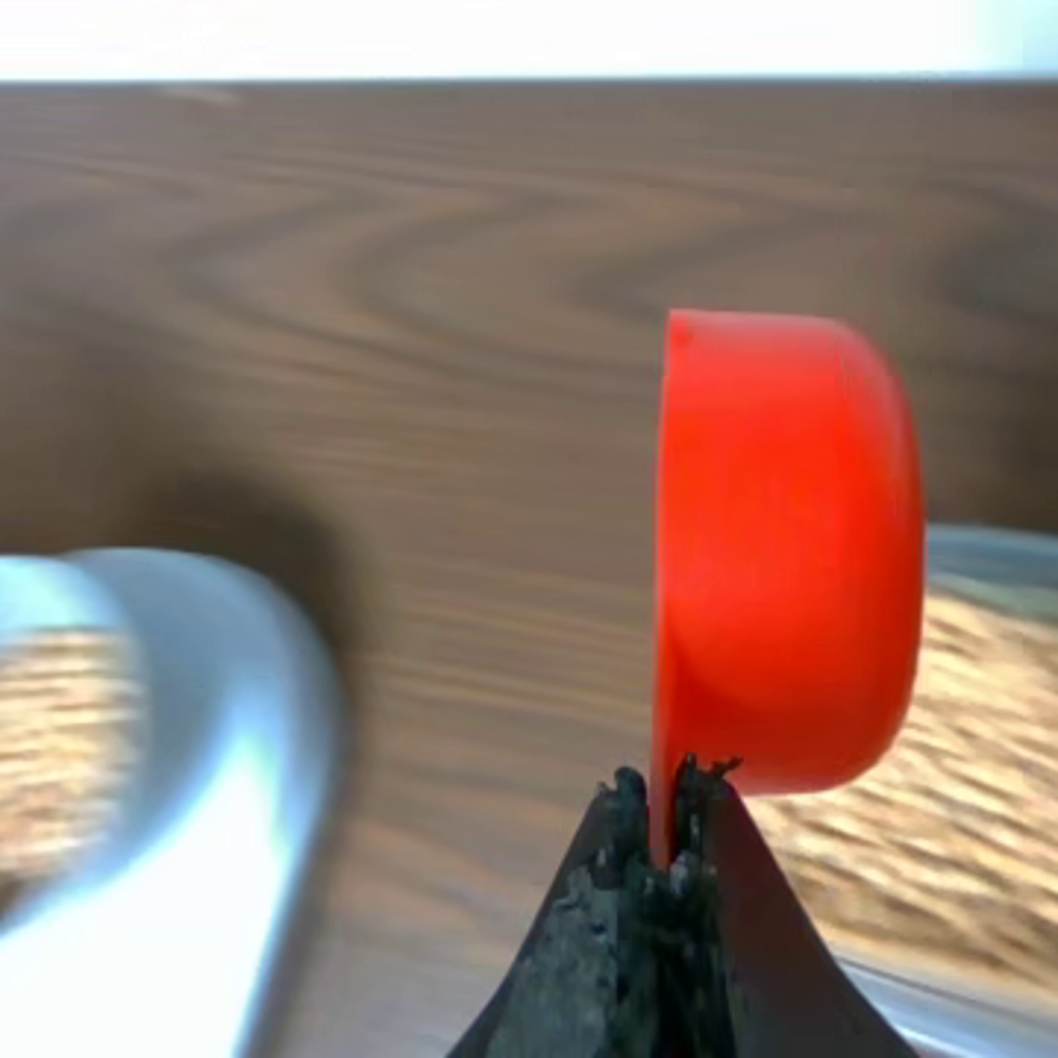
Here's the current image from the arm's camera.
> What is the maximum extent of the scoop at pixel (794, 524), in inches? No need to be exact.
approx. 2 in
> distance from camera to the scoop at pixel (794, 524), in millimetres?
approx. 94 mm
